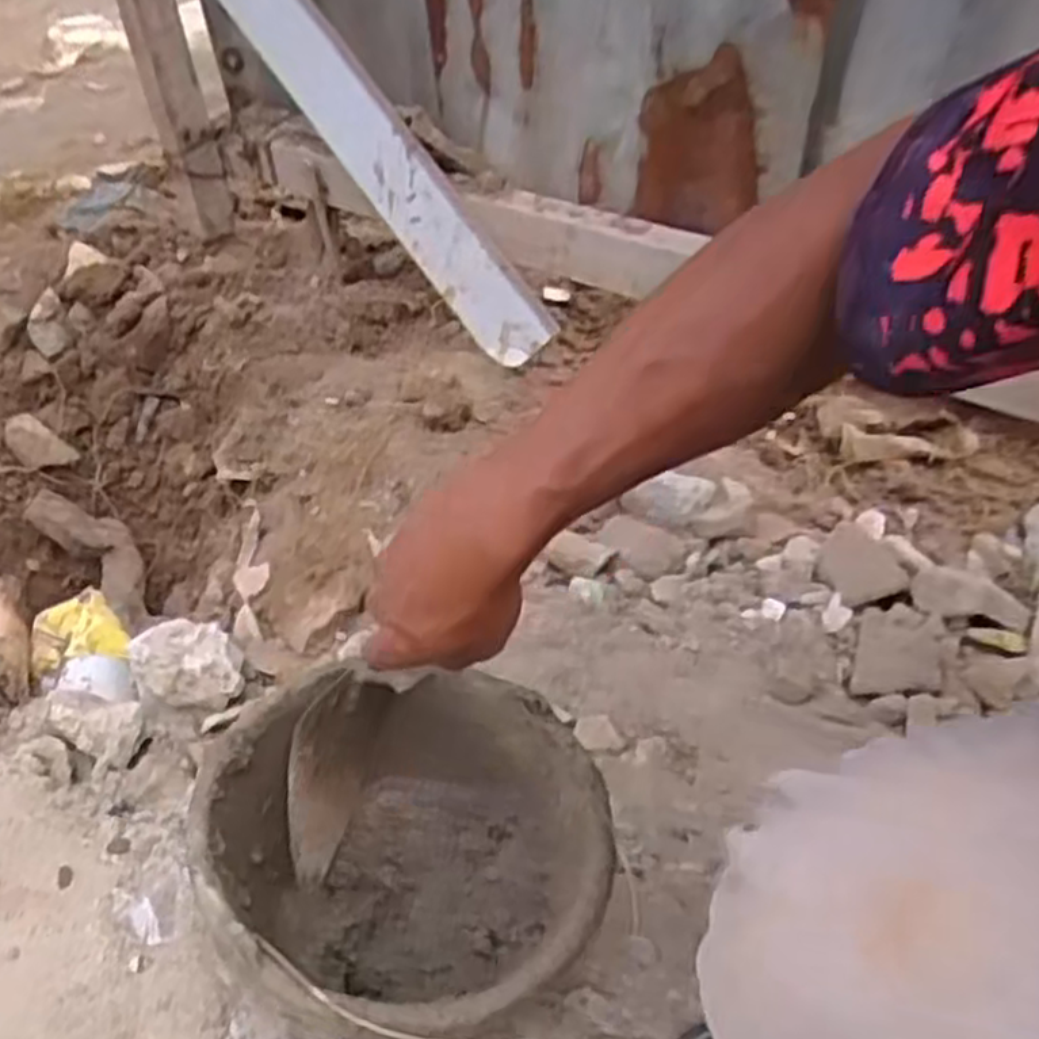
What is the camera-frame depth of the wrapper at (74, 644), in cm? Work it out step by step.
Edges: (89, 588), (89, 697)
Actual span across the view ≈ 11.3 cm
Span in pixels = 697 − 588 = 109 px
Focal length ≈ 980 px
Depth = focal length × actual span / span in pixels = 980 × 11.3 / 109 = 101.6 cm
